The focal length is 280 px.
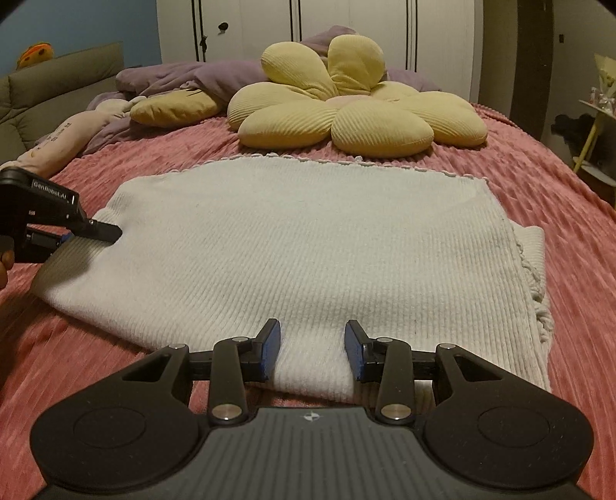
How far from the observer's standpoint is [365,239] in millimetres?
202

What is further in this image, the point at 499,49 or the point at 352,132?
the point at 499,49

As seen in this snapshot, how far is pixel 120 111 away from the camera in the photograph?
0.734 metres

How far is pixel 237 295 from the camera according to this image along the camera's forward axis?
156 millimetres

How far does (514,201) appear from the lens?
0.257 meters

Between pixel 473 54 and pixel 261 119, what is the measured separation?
6.342ft

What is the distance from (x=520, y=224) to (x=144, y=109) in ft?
2.867

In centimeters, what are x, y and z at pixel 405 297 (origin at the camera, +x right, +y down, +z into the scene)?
(5.4, 2.2, 15.8)

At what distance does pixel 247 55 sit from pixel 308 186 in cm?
212.0

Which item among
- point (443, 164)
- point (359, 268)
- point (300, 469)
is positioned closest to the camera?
point (300, 469)

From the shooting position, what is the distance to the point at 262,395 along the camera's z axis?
12.4cm

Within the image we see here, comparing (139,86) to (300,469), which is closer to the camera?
(300,469)

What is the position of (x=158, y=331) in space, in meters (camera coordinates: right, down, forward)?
(-0.080, 0.038, 0.131)

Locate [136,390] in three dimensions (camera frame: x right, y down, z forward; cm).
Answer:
(-4.4, 3.3, 5.7)

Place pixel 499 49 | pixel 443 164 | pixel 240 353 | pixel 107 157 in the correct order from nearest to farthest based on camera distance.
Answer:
pixel 240 353 < pixel 443 164 < pixel 107 157 < pixel 499 49

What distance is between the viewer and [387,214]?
0.228 m

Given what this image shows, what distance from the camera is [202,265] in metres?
0.173

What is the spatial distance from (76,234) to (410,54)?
2091mm

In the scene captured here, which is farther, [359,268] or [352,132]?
[352,132]

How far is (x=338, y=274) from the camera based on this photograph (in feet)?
0.575

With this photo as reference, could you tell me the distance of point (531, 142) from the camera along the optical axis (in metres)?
0.488

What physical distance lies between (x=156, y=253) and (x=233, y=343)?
0.418ft

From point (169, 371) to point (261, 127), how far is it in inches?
16.04
